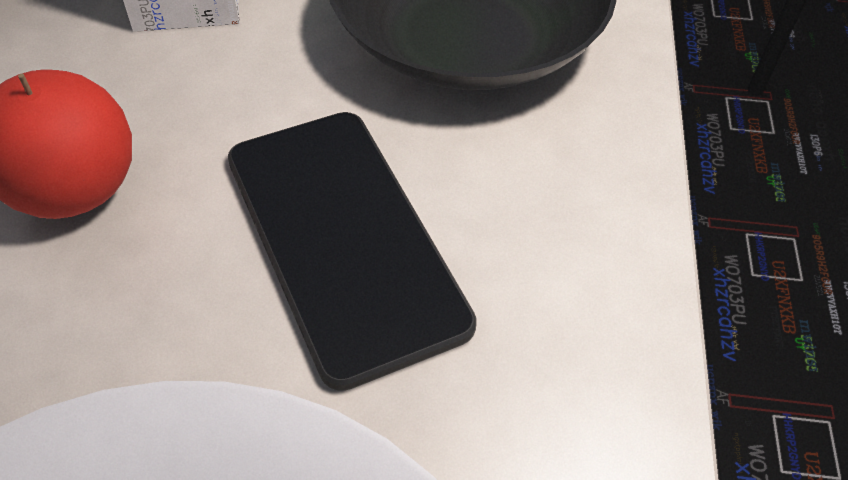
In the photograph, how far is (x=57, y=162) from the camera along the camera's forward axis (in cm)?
36.1

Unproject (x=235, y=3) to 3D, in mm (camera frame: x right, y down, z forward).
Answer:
(-109, -136, 483)

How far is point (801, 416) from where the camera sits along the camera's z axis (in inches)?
44.20

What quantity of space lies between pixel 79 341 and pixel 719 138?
1273mm

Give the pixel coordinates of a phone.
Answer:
[349, 251]

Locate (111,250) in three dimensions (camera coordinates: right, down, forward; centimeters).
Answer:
(-14.7, 0.5, 39.4)

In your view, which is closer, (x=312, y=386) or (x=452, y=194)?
(x=312, y=386)

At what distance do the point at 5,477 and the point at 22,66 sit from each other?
25.5 cm

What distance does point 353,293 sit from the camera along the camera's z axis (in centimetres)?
37.3

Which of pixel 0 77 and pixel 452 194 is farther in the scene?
pixel 0 77

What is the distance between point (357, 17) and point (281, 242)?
153 millimetres

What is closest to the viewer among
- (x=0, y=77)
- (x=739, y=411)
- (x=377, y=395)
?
(x=377, y=395)

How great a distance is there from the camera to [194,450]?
0.319 meters

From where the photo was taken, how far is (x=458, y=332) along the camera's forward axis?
14.25 inches

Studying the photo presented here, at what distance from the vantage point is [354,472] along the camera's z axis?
1.022 ft

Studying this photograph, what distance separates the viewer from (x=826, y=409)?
3.707ft

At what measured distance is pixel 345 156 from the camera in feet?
1.385

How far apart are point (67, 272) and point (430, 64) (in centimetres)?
22.0
